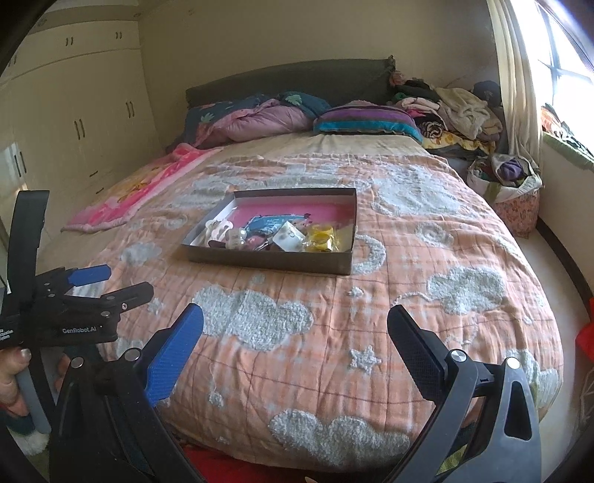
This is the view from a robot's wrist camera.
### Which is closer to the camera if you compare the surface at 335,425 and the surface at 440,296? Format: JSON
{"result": "surface at 335,425"}

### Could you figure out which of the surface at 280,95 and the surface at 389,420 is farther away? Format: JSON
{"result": "surface at 280,95"}

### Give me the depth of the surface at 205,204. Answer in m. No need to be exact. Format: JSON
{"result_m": 0.59}

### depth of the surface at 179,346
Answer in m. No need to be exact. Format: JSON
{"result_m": 0.09}

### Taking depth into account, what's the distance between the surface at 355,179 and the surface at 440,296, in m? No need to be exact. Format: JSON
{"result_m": 0.42}

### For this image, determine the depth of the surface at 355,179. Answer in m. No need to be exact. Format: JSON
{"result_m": 0.60}

